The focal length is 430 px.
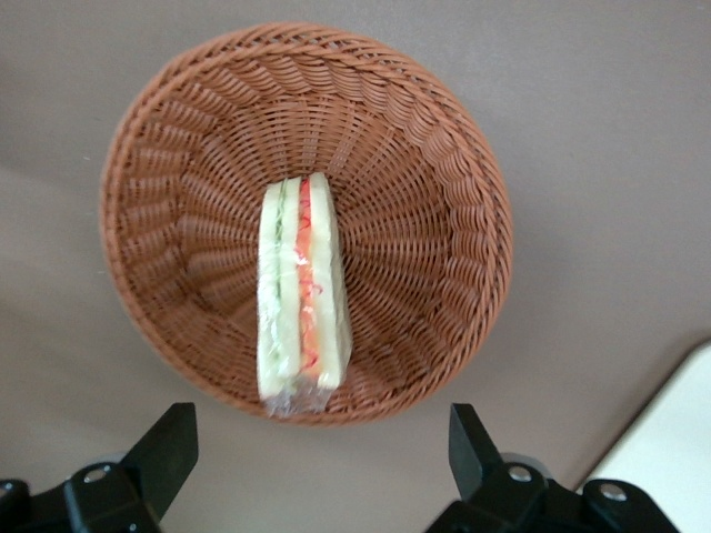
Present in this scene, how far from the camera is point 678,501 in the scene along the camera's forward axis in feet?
1.351

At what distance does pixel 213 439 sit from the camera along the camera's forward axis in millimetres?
444

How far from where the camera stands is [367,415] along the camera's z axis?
344 mm

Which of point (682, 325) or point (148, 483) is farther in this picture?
point (682, 325)

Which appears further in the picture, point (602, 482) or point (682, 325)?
point (682, 325)

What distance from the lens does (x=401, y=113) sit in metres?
0.288

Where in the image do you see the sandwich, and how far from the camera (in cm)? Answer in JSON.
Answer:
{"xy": [299, 290], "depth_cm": 26.8}

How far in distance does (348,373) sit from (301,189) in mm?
165

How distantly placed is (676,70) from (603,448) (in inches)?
12.65

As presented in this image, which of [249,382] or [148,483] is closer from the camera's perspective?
[148,483]

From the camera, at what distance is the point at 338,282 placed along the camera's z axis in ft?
0.993

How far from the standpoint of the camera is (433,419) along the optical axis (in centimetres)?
40.8

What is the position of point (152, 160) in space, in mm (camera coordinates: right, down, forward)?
(-147, -80, 307)

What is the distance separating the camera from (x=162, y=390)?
428 mm

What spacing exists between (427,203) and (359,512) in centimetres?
34.1

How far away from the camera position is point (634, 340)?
14.20 inches

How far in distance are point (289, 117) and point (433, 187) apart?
117mm

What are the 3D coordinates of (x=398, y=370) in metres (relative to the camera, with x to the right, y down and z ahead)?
(0.032, 0.080, 0.351)

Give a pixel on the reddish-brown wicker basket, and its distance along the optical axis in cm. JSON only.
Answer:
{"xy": [428, 255], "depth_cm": 33.9}
